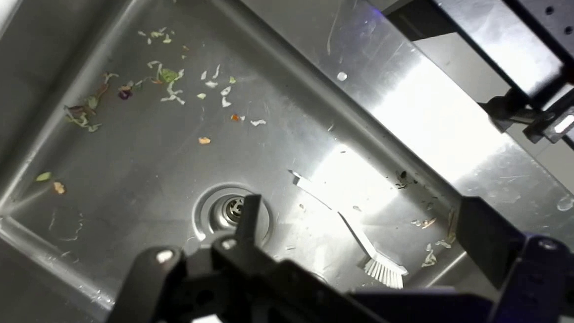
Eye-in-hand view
Need the farther of the whole brush at [367, 243] and pixel [101, 25] from the camera. -> the whole brush at [367, 243]
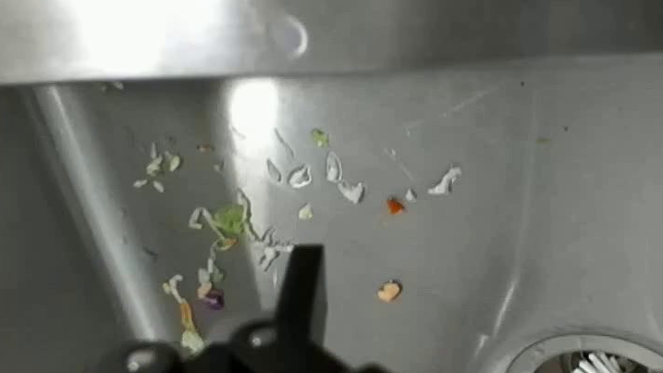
Need the farther of pixel [435, 25] and pixel [454, 120] from the camera. -> pixel [454, 120]
